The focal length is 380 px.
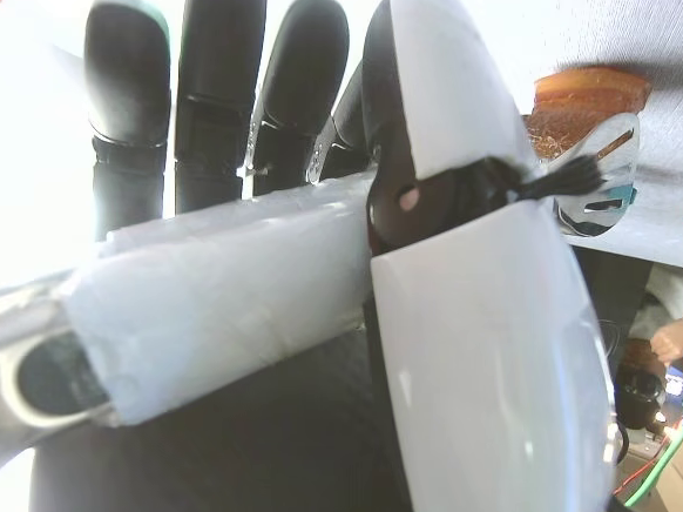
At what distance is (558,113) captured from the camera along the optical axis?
0.531 feet

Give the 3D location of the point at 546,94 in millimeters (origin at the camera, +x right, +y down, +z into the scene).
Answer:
(90, -71, 167)

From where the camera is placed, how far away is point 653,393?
1082mm

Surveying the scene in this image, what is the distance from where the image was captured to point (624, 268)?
3.242 feet

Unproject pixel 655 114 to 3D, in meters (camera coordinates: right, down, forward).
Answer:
(0.150, -0.068, 0.176)

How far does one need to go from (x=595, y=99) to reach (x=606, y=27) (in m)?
0.03

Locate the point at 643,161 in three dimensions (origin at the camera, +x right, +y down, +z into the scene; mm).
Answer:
(189, -59, 230)

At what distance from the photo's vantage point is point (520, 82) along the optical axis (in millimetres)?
183

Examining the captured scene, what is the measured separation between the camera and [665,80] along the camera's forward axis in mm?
150

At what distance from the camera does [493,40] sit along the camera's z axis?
0.516 ft

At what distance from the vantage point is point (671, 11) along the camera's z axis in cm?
11.6

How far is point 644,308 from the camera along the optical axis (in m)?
1.10

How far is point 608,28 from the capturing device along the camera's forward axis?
13.2 cm
